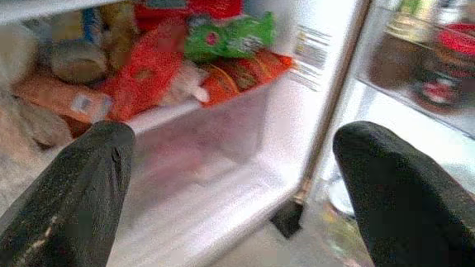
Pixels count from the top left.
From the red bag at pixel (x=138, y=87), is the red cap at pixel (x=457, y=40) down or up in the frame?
Up.
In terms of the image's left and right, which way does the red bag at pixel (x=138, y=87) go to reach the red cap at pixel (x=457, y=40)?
Right.
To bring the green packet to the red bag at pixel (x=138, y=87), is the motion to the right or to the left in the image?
Left.
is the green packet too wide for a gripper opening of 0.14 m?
No.
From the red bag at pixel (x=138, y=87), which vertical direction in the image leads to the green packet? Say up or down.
Up.
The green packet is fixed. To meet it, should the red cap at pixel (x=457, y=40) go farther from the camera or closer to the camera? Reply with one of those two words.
Farther.
